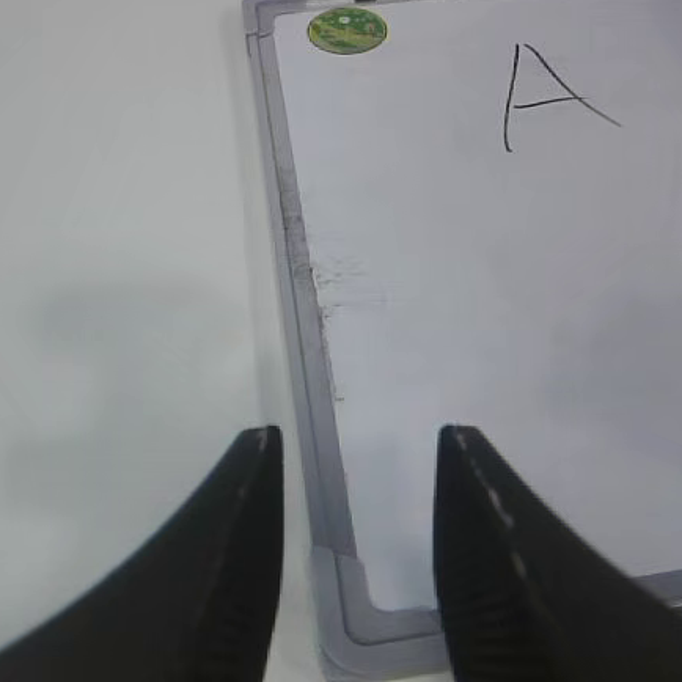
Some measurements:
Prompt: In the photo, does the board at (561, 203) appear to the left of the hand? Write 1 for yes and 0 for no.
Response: 0

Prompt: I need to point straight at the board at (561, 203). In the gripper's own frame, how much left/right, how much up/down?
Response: 4.5 inches right, 1.5 inches down

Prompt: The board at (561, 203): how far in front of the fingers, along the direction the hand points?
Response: About 12.4 inches

